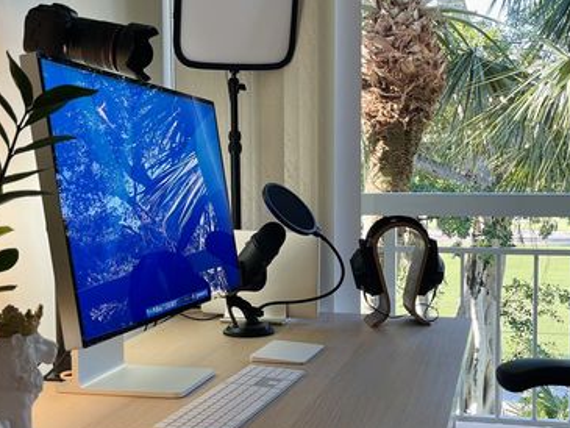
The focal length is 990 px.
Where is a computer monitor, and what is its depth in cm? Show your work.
Location: (131, 217)
Endpoints: (119, 77), (144, 392)
Size in pixels = sqrt((144 - 119)^2 + (392 - 77)^2) = 316 px
Actual size: about 51.8 cm
Depth = focal length * actual size / size in pixels = 990 * 51.8 / 316 = 162.3 cm
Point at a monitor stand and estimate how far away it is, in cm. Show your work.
Location: (128, 377)
Endpoints: (72, 369), (214, 375)
Size in pixels = sqrt((214 - 72)^2 + (375 - 369)^2) = 142 px
Actual size: about 24.2 cm
Depth = focal length * actual size / size in pixels = 990 * 24.2 / 142 = 168.7 cm
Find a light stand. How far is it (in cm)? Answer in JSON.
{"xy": [235, 35], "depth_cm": 241.6}
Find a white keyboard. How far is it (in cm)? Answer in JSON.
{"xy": [228, 403], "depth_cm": 157.0}
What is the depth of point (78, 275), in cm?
141.9
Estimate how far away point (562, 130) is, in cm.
322.3
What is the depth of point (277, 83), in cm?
256.6
